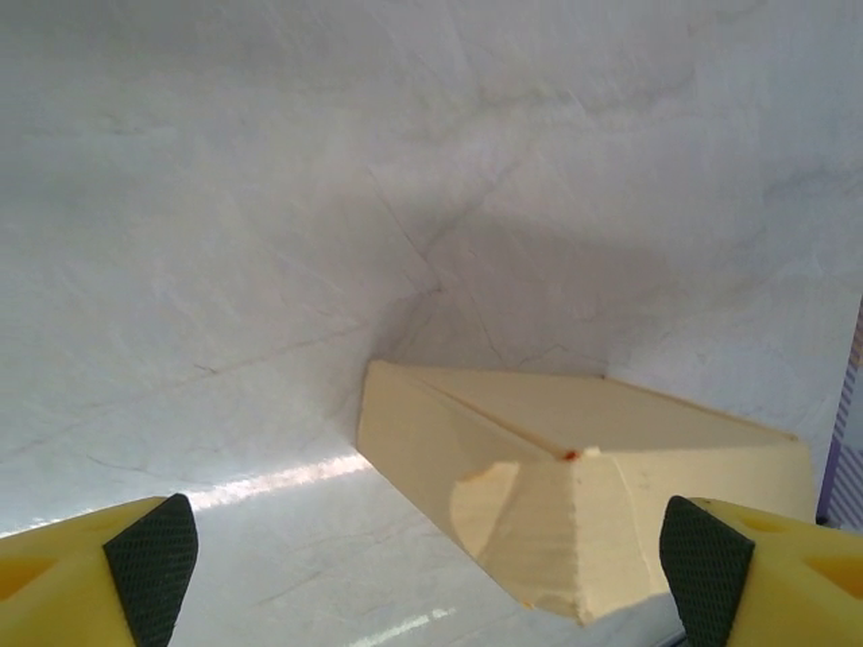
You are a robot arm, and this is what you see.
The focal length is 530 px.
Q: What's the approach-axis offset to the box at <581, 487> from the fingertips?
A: About 1.3 in along the axis.
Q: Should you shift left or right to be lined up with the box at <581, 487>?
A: right
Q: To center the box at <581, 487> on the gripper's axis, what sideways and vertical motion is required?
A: Move 1.5 in right and 0.9 in down.
